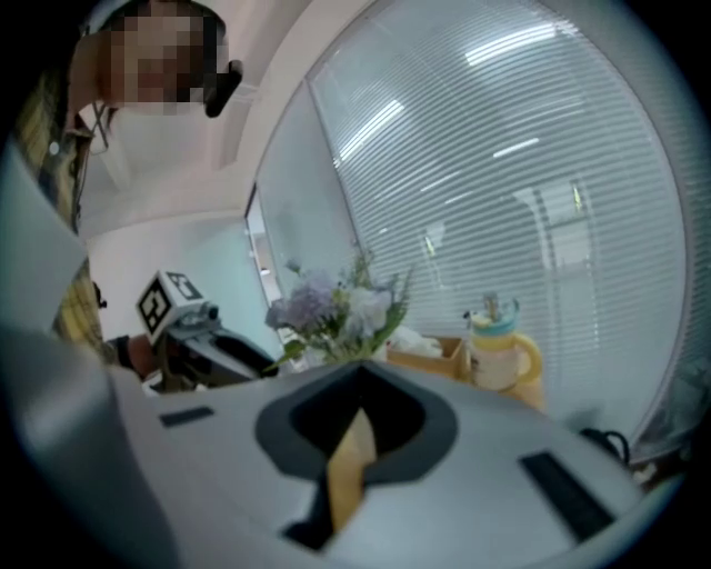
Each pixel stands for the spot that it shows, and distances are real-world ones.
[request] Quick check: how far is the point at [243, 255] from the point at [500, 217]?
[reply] ~8.8 ft
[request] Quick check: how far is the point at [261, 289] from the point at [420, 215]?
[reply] ~7.7 ft
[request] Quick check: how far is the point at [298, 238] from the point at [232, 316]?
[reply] ~5.5 ft
